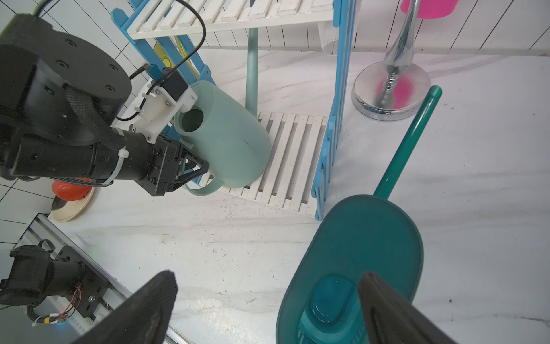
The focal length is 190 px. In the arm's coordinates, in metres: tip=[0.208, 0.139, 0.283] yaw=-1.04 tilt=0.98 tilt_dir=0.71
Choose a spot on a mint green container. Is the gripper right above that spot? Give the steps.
Mint green container: pixel (226, 134)
Going straight down, the gripper lands at: (295, 283)
Gap right in the image: about -0.098 m
Gap up in the image: about 0.187 m
Image right, in the arm's axes = (cos(yaw), sin(yaw)) = (cos(-1.04), sin(-1.04)) = (0.506, -0.862)
Image up, in the arm's axes = (-sin(yaw), cos(yaw)) = (0.862, 0.506)
Move = gap right * image right + gap up * image up = -0.098 * (0.506, -0.862) + 0.187 * (0.862, 0.506) = (0.112, 0.179) m
Target = tip + move = (0.208, 0.139) + (0.112, 0.179) = (0.320, 0.318) m
Distance to move = sqrt(0.112^2 + 0.179^2) = 0.211 m
Lined up (within 0.02 m)? 0.211 >= 0.02, so no
